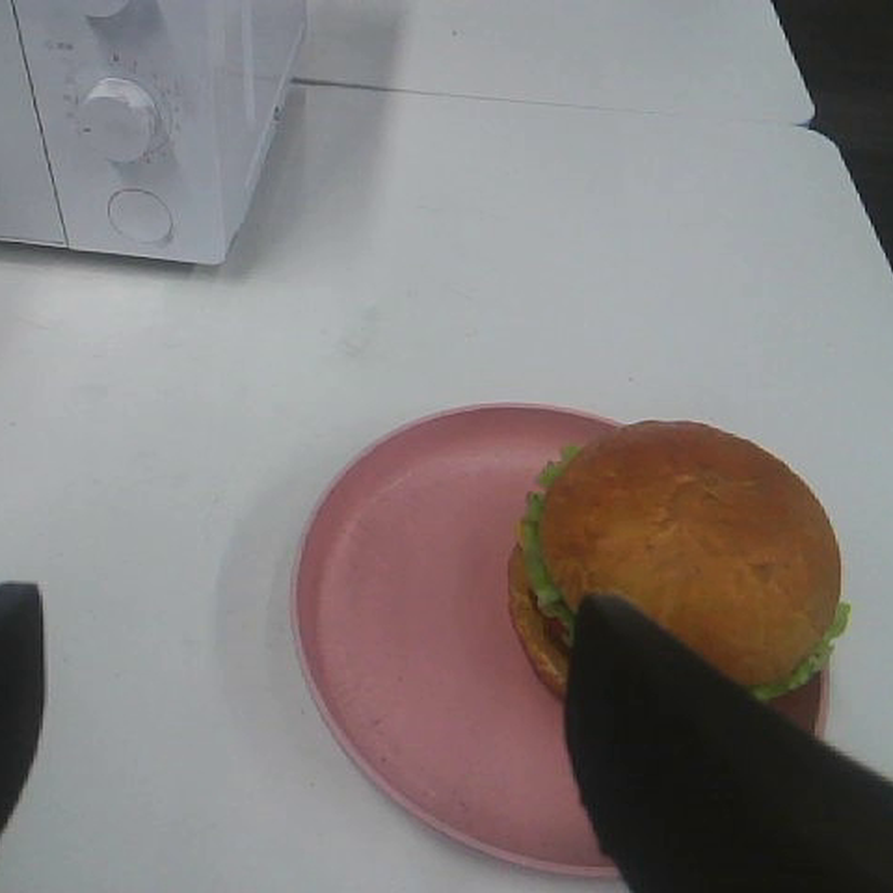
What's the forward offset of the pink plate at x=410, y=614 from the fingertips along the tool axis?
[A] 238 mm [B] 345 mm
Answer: A
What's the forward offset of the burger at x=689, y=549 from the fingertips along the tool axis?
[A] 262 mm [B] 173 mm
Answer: B
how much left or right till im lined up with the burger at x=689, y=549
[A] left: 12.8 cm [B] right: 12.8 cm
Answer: B
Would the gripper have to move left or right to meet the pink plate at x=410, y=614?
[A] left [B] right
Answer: B
